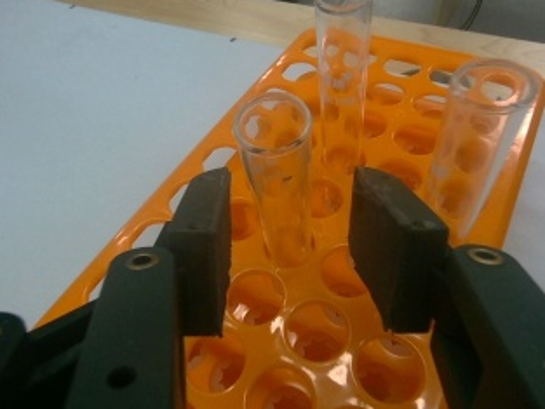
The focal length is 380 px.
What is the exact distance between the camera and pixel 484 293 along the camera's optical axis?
2.40 inches

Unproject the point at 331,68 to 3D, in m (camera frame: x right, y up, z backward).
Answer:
(0.017, 0.039, -0.110)

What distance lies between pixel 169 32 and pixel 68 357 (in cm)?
32.1

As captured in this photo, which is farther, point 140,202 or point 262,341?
point 140,202

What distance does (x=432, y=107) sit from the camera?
169 millimetres

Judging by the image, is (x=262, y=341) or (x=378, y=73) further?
(x=378, y=73)

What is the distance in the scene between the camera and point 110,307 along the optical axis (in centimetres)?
6.0

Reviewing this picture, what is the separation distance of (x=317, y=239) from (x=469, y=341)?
7.1 cm

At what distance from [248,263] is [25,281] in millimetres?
136

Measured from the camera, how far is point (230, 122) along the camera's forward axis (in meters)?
0.174

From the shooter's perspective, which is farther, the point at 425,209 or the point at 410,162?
the point at 410,162

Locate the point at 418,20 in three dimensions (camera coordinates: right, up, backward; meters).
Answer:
(0.582, 0.736, -1.511)

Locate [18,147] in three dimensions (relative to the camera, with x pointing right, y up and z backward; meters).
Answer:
(-0.176, 0.040, -0.257)

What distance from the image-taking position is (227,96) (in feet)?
0.865

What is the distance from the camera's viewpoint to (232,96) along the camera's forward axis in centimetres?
26.3

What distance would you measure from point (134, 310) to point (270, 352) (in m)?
0.064

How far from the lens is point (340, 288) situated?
0.125 metres

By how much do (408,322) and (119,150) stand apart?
218mm

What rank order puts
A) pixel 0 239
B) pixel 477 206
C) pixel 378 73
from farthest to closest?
pixel 0 239 → pixel 378 73 → pixel 477 206

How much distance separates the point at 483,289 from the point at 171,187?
0.121 meters

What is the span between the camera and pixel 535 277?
168 millimetres

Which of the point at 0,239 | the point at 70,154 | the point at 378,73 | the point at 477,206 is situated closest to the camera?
the point at 477,206

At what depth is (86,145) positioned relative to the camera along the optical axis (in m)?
0.251
